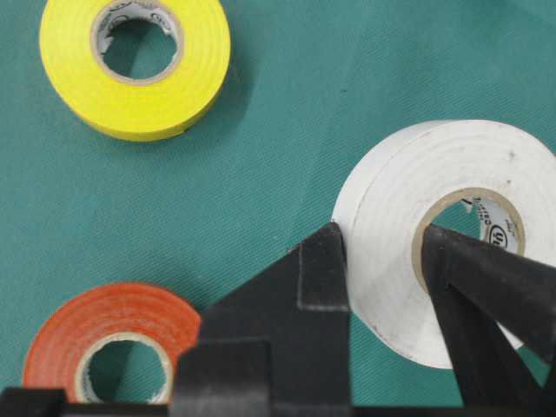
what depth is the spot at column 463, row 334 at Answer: about 13.8 centimeters
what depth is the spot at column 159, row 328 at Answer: about 22.2 centimeters
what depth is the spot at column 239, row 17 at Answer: about 25.6 centimeters
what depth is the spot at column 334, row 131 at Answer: about 25.9 centimeters
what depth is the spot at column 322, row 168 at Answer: about 25.6 centimeters
